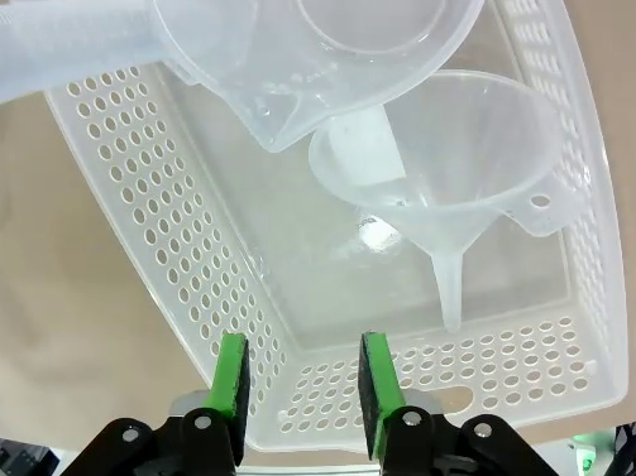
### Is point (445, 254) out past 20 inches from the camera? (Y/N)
N

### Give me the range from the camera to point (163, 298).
8.6 inches

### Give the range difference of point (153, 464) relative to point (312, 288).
-7.7 inches

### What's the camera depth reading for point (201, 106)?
9.9 inches

